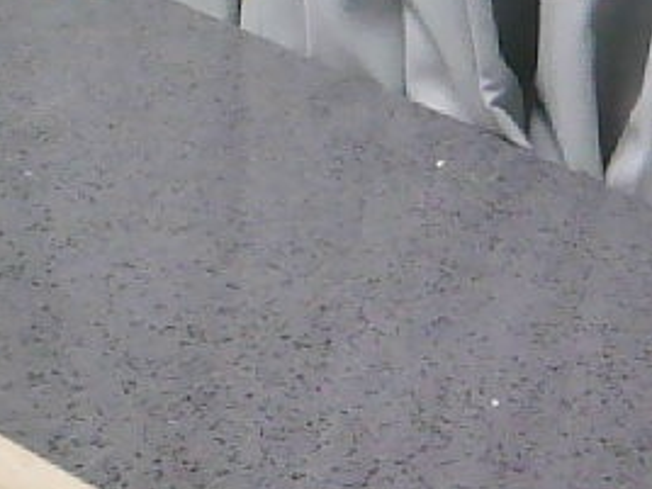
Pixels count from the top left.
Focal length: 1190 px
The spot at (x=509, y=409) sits 45 cm from the camera.
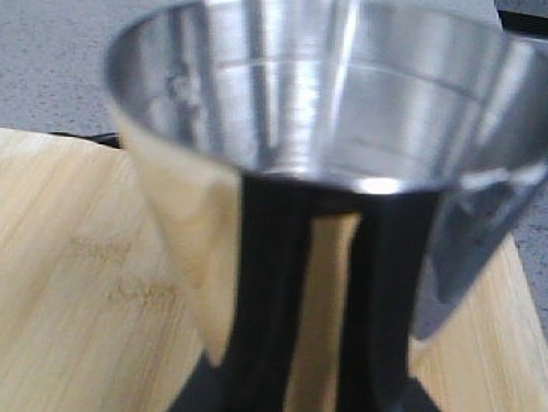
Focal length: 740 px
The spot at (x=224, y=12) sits 13 cm from the camera.
